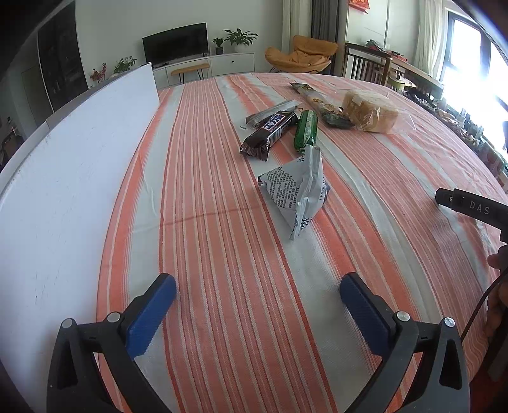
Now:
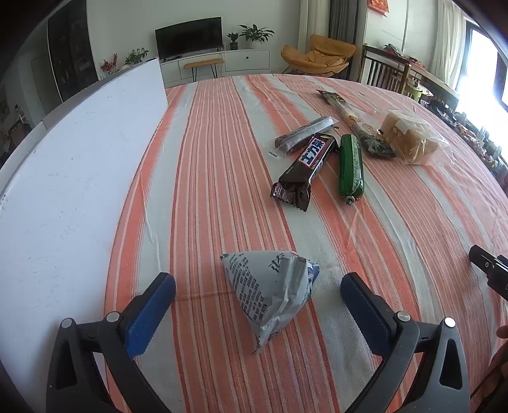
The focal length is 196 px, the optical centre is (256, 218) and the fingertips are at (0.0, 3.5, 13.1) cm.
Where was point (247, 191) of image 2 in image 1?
[222, 153]
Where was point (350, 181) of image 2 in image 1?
[301, 137]
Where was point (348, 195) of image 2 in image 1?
[300, 147]
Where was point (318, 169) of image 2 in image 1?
[277, 133]
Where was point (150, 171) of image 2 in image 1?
[146, 150]
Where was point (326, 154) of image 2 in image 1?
[286, 124]
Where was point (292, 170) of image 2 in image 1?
[255, 134]
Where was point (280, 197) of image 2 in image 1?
[245, 152]
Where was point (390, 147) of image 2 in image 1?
[349, 119]
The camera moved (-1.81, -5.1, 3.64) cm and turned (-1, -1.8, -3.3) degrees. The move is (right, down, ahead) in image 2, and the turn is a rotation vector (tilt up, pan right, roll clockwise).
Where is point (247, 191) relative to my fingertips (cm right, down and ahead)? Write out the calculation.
Same point in image 1: (222, 153)
Lens distortion: too large to triangulate
Depth ≈ 15.5 cm
Right of the camera = (x − centre x) × depth / focal length = (247 − 256) × 15.5 / 196 = -0.7 cm
Down from the camera = (y − centre y) × depth / focal length = (191 − 218) × 15.5 / 196 = -2.1 cm
Offset = (right, down, depth) − fingertips = (-0.7, -2.1, 15.5) − (0.0, 3.5, 13.1) = (-0.7, -5.6, 2.4) cm
Between the fingers? no
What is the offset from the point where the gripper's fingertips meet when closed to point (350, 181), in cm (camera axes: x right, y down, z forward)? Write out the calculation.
Same point in image 1: (301, 137)
Lens distortion: too large to triangulate
Depth ≈ 13.8 cm
Right of the camera ≈ 7.3 cm
Down from the camera ≈ -2.8 cm
Offset = (right, down, depth) − fingertips = (7.3, -2.8, 13.8) − (0.0, 3.5, 13.1) = (7.3, -6.3, 0.7) cm
Between the fingers? no
